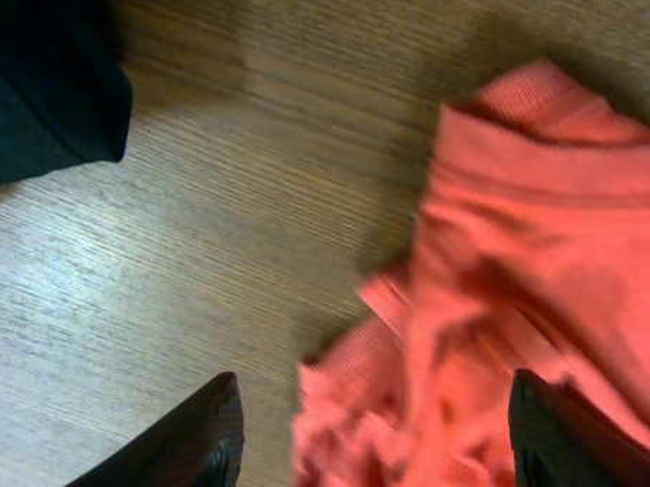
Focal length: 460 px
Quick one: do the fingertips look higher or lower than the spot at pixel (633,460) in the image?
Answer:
higher
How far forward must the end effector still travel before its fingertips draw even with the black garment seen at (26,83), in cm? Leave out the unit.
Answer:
5.3
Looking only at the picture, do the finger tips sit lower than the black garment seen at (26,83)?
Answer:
yes
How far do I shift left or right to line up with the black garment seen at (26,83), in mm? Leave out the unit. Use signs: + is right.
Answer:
-92
